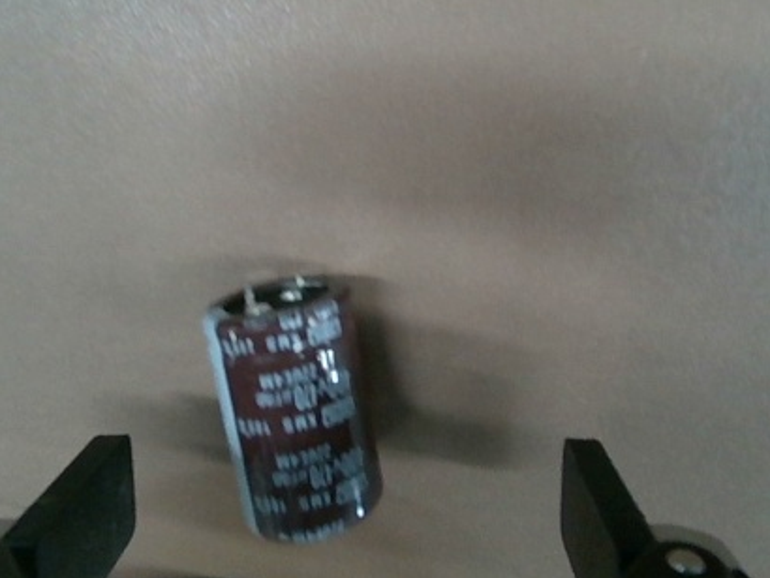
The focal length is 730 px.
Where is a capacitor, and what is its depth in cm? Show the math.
Location: (293, 410)
Edges: (224, 424), (360, 397)
Size in pixels = √((360 − 224)² + (424 − 397)²) = 139 px
Actual size ≈ 2.7 cm
Distance = focal length × actual size / size in pixels = 730 × 2.7 / 139 = 14.2 cm
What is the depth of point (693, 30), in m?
0.15
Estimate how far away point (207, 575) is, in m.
0.17
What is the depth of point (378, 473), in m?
0.15
